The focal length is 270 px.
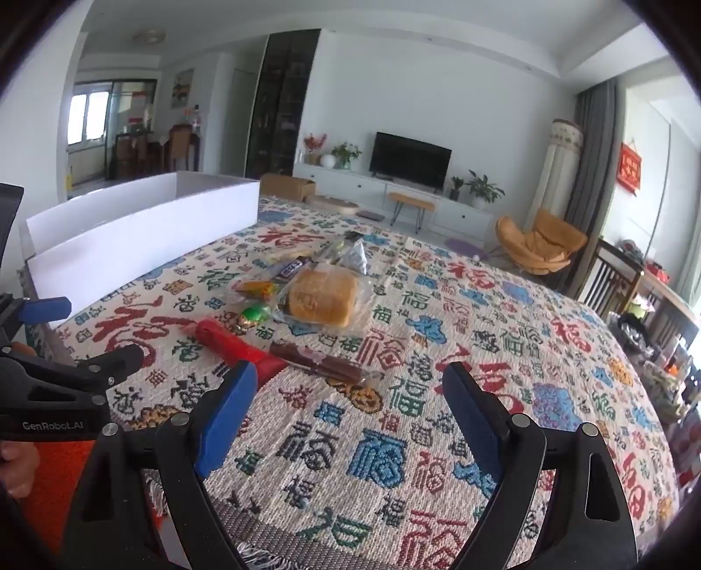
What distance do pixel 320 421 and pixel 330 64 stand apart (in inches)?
145.59

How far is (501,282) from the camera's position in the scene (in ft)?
1.864

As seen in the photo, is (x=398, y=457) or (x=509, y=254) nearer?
(x=398, y=457)

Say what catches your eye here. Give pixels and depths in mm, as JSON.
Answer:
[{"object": "orange chair", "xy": [539, 241], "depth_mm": 1895}]

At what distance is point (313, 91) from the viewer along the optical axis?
2.607 m

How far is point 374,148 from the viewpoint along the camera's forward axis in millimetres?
2789

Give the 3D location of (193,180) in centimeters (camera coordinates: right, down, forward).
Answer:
(-40.0, -28.7, 58.3)

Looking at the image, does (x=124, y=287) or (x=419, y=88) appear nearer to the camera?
(x=124, y=287)

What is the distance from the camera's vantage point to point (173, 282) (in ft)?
1.108

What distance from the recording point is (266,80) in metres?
2.657

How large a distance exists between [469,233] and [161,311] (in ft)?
9.509

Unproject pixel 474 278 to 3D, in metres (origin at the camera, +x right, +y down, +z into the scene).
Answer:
(0.283, -0.027, 0.552)

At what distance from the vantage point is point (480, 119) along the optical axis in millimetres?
2262

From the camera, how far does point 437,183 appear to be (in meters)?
2.708

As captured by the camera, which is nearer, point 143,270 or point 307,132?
point 143,270

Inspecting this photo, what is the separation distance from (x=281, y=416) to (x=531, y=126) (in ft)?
11.043

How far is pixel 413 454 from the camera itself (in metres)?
0.192

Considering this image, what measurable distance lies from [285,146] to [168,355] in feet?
11.155
